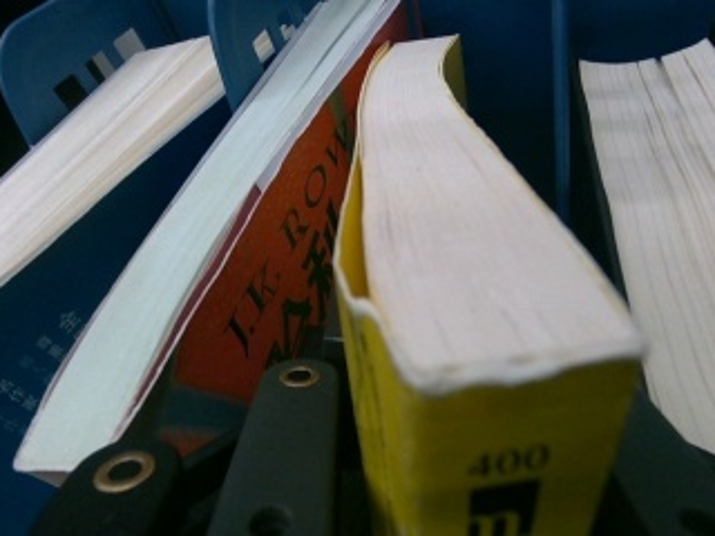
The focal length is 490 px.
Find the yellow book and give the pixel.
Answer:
[472, 333]

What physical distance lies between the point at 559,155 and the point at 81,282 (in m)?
0.12

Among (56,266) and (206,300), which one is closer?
(206,300)

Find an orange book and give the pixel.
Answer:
[271,280]

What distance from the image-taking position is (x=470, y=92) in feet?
0.67

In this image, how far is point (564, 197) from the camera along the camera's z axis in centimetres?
11.2

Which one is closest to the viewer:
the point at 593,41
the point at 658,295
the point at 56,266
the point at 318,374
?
the point at 318,374

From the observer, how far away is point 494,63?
7.57 inches

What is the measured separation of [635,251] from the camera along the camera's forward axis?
101 mm

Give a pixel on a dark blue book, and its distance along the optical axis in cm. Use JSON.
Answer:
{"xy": [1, 333], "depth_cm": 10.8}

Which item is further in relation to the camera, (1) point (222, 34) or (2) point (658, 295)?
(1) point (222, 34)

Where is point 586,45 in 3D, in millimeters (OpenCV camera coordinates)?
(84, -82, 175)

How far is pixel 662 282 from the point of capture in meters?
0.09

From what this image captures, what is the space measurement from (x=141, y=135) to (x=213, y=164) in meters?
0.04

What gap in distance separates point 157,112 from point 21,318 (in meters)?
0.07

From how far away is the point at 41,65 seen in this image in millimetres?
167

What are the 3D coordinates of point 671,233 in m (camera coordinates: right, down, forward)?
(0.068, -0.007, 0.102)

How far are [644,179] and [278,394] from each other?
102 millimetres

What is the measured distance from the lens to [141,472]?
59 mm

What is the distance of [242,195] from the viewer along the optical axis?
10.1cm
